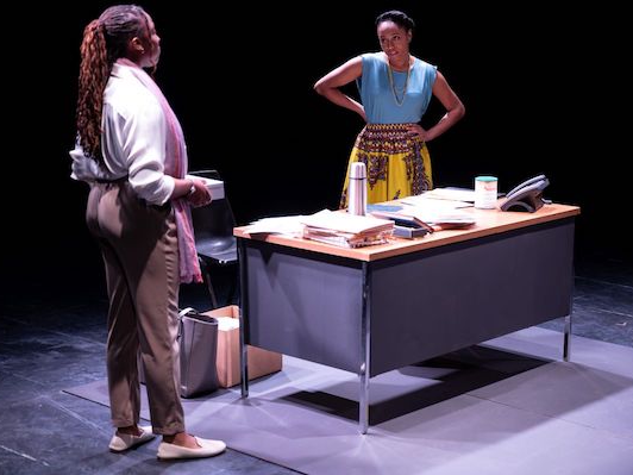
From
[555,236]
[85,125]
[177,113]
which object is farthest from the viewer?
[177,113]

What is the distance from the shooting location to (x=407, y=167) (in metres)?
5.59

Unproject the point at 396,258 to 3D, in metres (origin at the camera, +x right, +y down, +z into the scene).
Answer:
(0.31, 0.08, 4.37)

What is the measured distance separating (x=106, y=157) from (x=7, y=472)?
1.17 m

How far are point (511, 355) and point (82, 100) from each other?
8.18ft

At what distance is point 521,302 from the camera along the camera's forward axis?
5.01 meters

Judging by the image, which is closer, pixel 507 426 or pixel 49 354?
pixel 507 426

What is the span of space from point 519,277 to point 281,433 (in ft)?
4.31

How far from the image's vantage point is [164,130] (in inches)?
154

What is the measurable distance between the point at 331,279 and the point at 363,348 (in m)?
0.30

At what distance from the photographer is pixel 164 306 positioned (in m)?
4.05

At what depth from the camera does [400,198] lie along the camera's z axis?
5.50m

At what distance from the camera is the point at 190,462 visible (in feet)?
13.5

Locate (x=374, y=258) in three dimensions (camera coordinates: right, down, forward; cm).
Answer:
(22, 8, 424)

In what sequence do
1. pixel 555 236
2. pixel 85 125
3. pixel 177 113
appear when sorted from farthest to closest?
pixel 177 113 → pixel 555 236 → pixel 85 125

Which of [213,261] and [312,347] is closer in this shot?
[312,347]

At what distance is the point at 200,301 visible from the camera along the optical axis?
6.34m

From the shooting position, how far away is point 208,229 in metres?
5.82

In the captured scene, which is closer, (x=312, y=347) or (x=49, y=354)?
(x=312, y=347)

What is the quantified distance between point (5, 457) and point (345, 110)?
7180 mm

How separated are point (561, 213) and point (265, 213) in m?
3.97

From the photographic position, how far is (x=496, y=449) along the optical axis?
4.22 meters

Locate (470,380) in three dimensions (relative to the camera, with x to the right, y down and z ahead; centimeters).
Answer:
(68, 63, 504)
